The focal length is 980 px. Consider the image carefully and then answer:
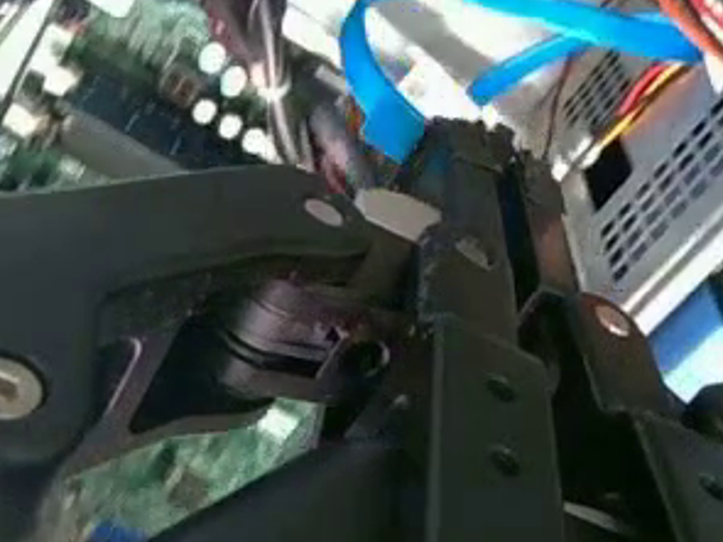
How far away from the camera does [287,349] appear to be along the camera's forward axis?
0.111 m

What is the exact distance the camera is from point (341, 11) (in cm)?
30.5

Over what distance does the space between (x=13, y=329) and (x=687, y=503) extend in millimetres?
59

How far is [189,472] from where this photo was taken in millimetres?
406

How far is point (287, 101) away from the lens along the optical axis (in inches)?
9.72

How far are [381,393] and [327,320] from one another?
0.053 ft

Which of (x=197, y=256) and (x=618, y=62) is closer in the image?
(x=197, y=256)

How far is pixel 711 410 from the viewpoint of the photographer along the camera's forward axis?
115 mm

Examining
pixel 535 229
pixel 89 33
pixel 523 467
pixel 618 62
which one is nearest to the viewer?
pixel 523 467

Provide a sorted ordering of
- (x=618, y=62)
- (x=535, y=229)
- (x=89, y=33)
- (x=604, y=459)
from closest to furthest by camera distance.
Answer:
1. (x=604, y=459)
2. (x=535, y=229)
3. (x=618, y=62)
4. (x=89, y=33)

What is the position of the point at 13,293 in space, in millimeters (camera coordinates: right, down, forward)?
(-28, 2, 79)

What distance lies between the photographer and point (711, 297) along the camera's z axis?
0.622ft

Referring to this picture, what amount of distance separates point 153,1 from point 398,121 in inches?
6.74

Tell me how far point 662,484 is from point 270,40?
170 mm

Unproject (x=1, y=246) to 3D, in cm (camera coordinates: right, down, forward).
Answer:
(-3.0, -0.2, 8.3)

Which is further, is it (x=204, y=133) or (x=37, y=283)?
(x=204, y=133)

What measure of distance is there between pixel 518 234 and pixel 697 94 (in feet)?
0.363

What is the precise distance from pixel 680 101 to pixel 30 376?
196 millimetres

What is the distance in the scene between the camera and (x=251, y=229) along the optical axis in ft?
0.336

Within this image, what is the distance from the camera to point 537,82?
0.316 meters

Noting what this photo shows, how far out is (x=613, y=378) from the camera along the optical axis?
11.3 cm

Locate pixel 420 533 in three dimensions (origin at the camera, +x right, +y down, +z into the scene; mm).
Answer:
(4, 19, 71)

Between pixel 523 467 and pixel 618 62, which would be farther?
pixel 618 62
